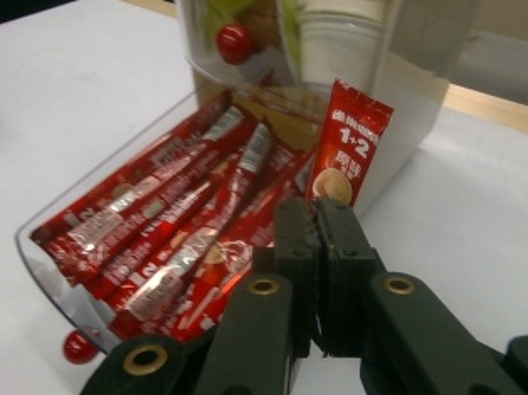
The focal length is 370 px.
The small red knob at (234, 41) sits 15.8 cm from the camera.
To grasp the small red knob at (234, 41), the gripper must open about 1.6 cm.
